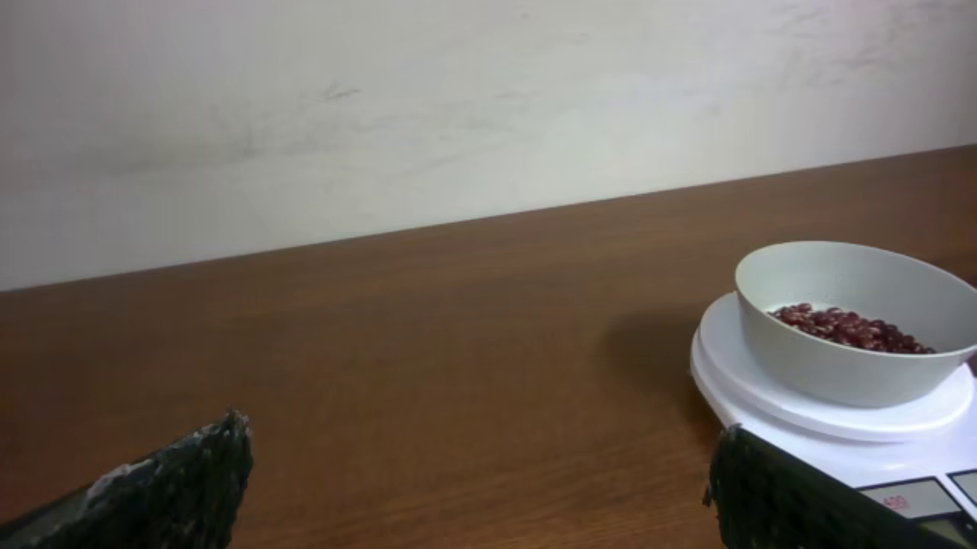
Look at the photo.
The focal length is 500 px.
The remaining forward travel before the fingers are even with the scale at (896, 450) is 0.118 meters.
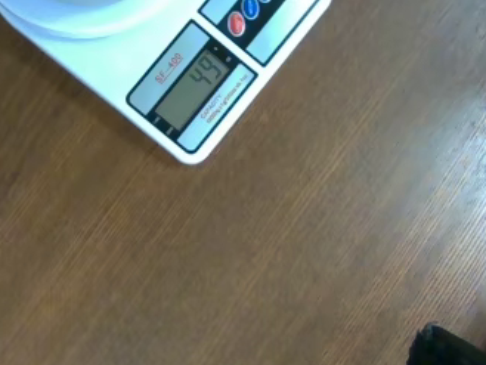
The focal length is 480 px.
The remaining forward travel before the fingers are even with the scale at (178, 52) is 0.236 meters.
